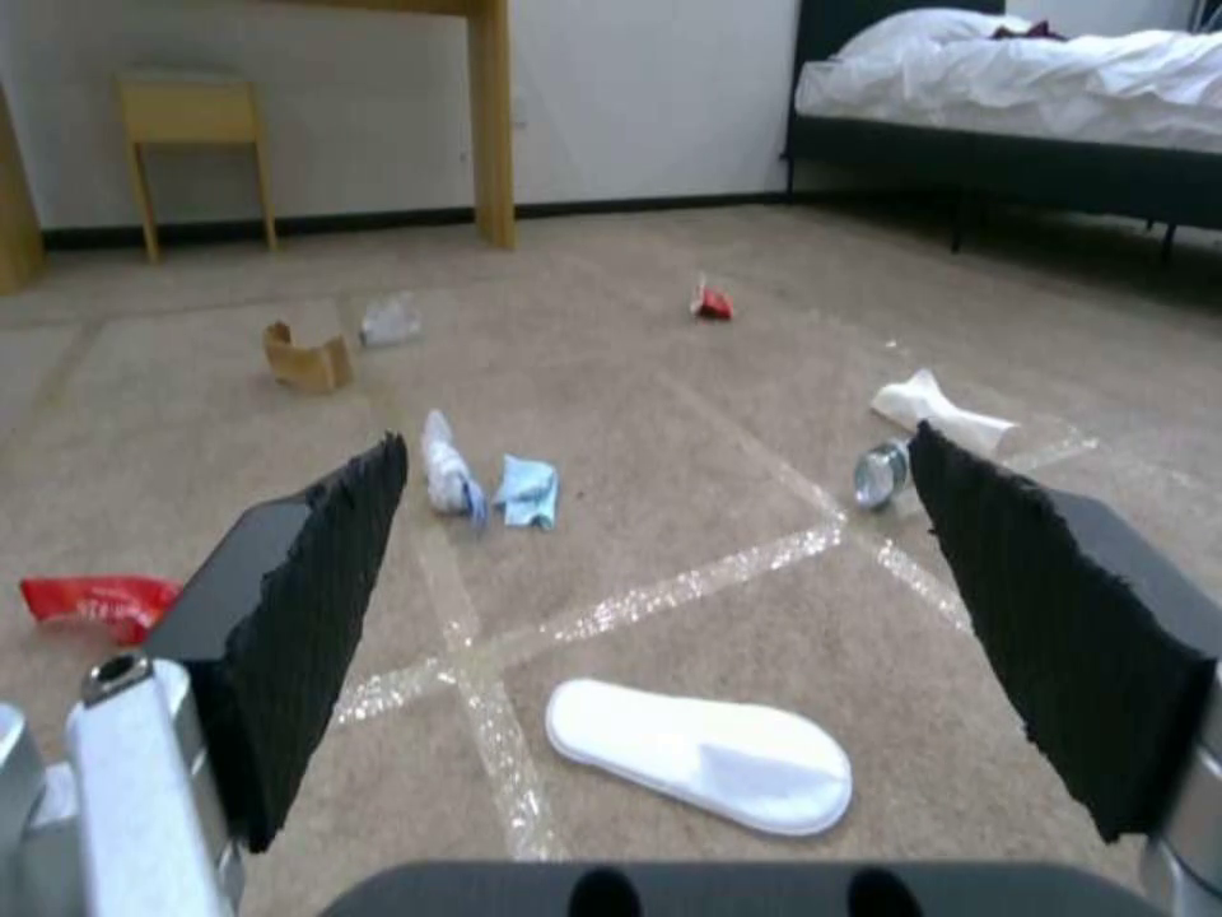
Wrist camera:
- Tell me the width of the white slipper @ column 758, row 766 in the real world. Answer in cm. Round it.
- 9 cm.
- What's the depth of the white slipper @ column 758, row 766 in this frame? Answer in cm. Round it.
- 53 cm.
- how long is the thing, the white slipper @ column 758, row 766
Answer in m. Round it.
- 0.27 m.
